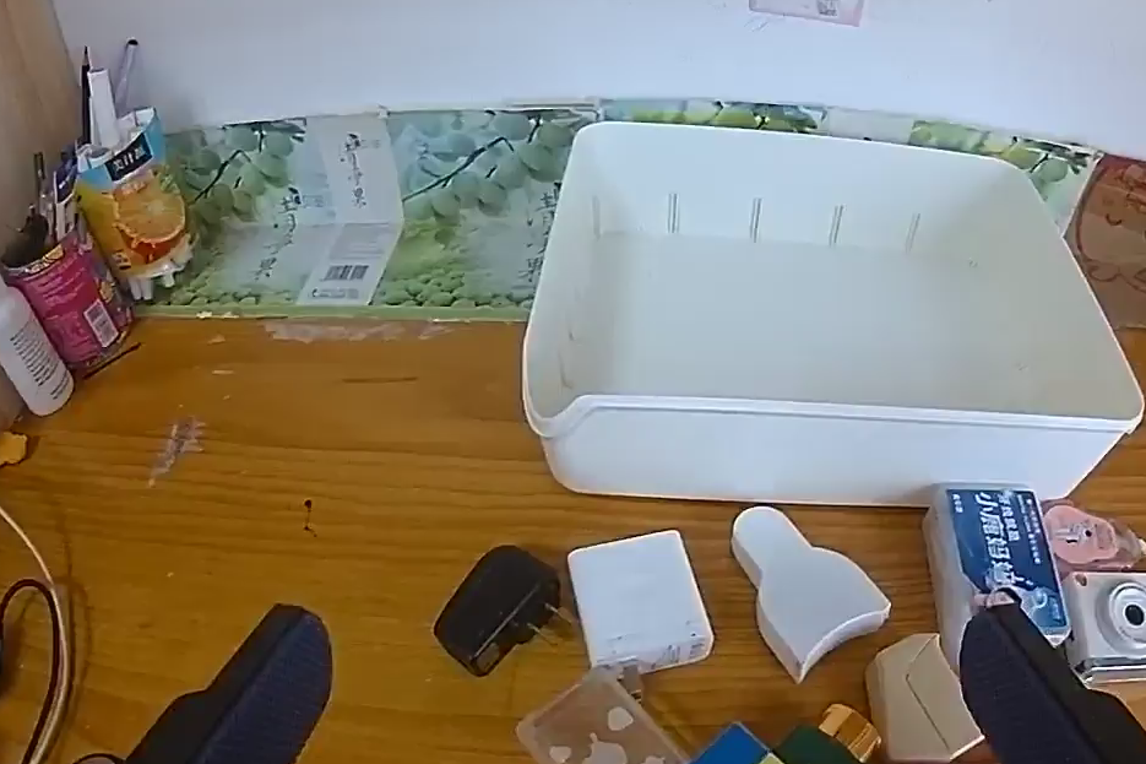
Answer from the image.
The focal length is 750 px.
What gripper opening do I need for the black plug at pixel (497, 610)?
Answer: 4 centimetres
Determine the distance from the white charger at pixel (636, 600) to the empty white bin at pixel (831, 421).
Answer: 12 centimetres
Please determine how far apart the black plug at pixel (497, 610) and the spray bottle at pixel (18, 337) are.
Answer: 38 centimetres
